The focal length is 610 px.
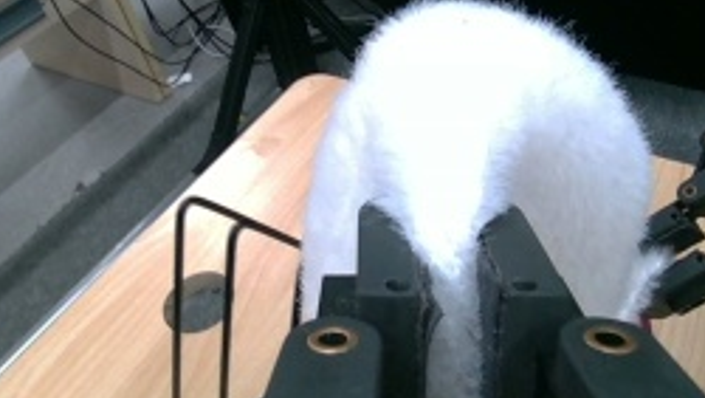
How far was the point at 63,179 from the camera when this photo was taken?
1.475 m

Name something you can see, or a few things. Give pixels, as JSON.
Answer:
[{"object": "wire stand", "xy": [179, 283]}]

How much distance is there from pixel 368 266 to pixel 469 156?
30 millimetres

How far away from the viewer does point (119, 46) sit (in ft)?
5.050

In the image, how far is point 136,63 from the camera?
5.144 ft

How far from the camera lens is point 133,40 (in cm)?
152.0

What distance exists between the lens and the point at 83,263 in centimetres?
128.0

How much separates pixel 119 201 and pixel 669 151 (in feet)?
3.805

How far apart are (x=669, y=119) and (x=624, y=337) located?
1289 millimetres

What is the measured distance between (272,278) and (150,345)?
89 mm

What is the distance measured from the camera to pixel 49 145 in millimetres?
1578

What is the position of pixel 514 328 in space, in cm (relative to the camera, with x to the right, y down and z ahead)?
(2.1, 1.7, 7.8)

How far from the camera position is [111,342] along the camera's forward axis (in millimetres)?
405

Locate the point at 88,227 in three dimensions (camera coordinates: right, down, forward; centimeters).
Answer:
(-57.5, 6.2, 134.9)

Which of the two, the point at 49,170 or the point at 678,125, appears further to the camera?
the point at 49,170

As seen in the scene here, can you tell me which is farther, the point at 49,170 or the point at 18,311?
the point at 49,170

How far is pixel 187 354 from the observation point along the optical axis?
388mm
